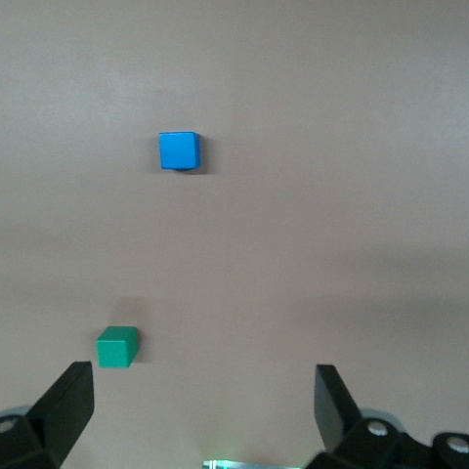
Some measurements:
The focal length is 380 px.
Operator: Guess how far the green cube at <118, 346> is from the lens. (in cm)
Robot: 60.0
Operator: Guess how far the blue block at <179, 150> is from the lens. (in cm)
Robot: 52.9
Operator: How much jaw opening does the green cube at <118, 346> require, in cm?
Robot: 6.6
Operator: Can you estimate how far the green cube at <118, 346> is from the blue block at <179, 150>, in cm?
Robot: 32.2
